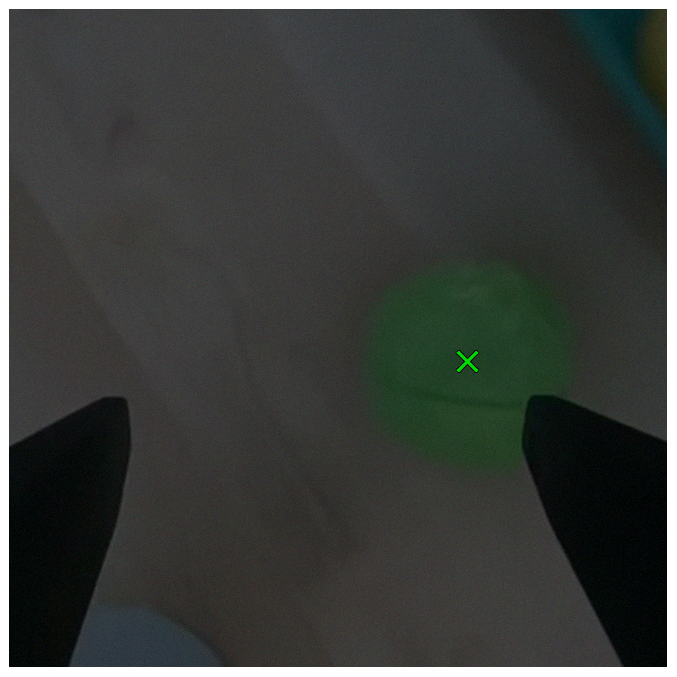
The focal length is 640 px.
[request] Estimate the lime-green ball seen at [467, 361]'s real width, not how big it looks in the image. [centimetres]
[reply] 4.4 centimeters
